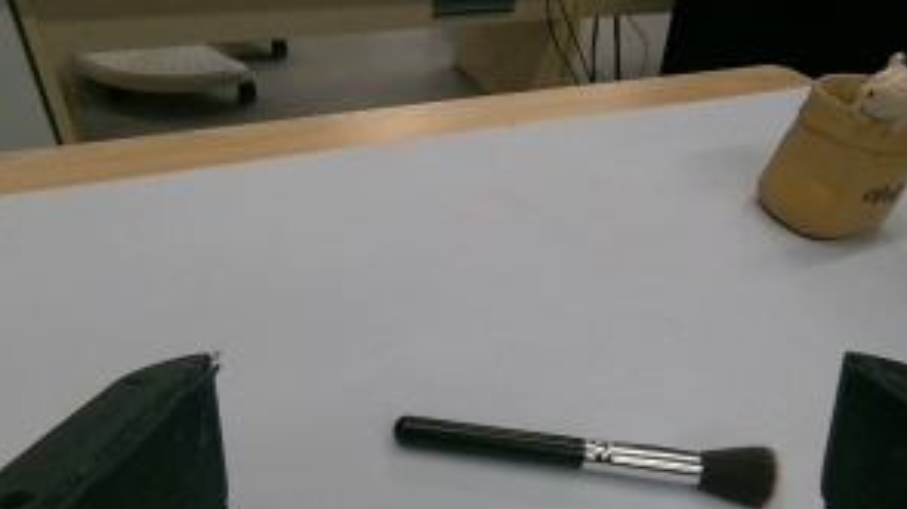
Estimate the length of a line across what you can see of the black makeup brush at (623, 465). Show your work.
Actual size ≈ 13.7 cm
Opposite edges: (416, 446), (775, 479)
Size in the image = √((775 - 416)² + (479 - 446)²) = 361 px
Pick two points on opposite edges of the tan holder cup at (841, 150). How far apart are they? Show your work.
Actual size ≈ 7.5 cm
Opposite edges: (794, 123), (906, 188)
Size in the image = √((906 - 794)² + (188 - 123)²) = 129 px
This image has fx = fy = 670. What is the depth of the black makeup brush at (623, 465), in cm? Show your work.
Depth = focal length · actual size / size in the image = 670 · 13.7 / 361 = 25.4 cm
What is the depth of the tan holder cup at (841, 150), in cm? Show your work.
Depth = focal length · actual size / size in the image = 670 · 7.5 / 129 = 39.0 cm
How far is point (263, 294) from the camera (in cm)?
32.5
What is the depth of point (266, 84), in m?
1.859
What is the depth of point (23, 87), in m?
1.198
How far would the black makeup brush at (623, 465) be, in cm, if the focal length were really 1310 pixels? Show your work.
Depth = focal length · actual size / size in the image = 1310 · 13.7 / 361 = 49.7 cm
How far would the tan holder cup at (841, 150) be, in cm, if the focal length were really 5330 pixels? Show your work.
Depth = focal length · actual size / size in the image = 5330 · 7.5 / 129 = 309.9 cm
